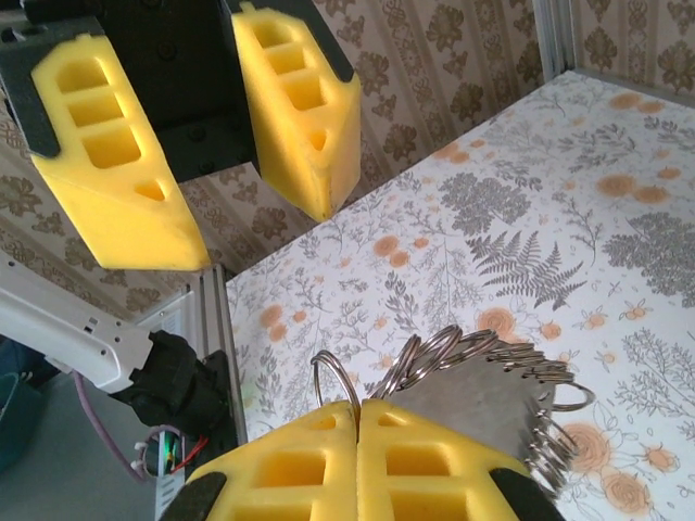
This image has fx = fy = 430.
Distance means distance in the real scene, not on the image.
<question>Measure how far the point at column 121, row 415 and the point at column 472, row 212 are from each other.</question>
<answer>About 61.3 cm.</answer>
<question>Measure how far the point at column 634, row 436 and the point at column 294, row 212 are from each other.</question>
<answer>About 60.9 cm.</answer>
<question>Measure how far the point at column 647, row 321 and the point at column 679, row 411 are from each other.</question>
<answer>About 8.7 cm.</answer>
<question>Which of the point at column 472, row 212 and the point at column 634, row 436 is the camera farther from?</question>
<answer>The point at column 472, row 212.</answer>
